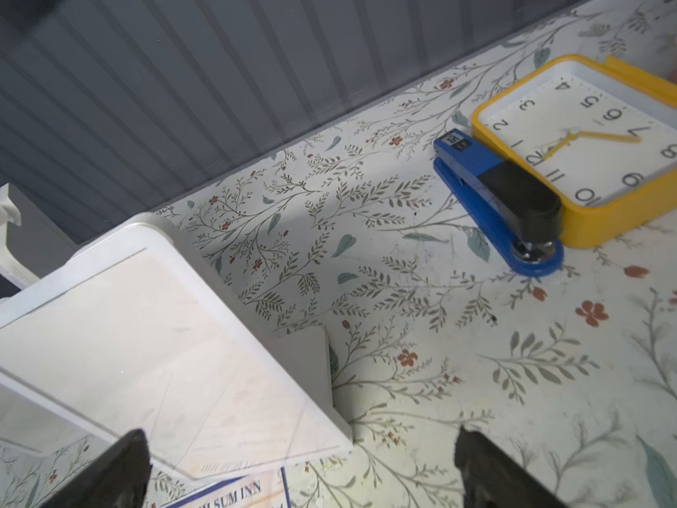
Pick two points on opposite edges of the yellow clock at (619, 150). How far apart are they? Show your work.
Actual size ≈ 15.4 cm
Edges: (547, 63), (669, 211)
Size in the image = sqrt((669 - 547)^2 + (211 - 63)^2) = 192 px
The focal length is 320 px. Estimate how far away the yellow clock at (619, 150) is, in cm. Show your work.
Distance = focal length * actual size / size in the image = 320 * 15.4 / 192 = 25.7 cm
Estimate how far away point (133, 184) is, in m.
0.616
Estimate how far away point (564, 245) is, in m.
0.248
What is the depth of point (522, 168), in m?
0.237
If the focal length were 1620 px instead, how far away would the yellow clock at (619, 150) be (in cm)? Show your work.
Distance = focal length * actual size / size in the image = 1620 * 15.4 / 192 = 129.9 cm
